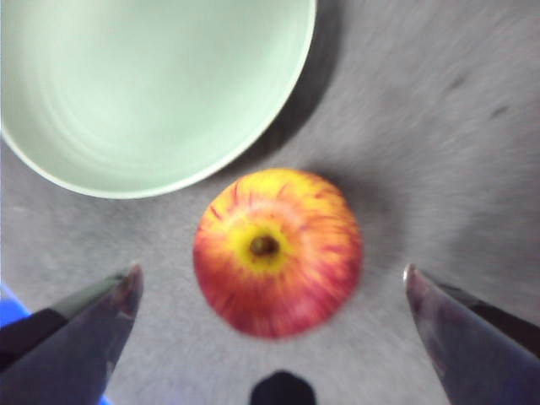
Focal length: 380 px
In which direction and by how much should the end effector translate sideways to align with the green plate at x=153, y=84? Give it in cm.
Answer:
left 7.5 cm
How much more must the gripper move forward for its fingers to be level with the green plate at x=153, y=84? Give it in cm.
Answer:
12.7 cm
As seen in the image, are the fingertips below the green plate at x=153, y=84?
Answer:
yes
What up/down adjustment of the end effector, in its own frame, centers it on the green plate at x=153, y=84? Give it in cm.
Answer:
up 5.4 cm
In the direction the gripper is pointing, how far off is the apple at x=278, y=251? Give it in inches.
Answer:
0.5 in
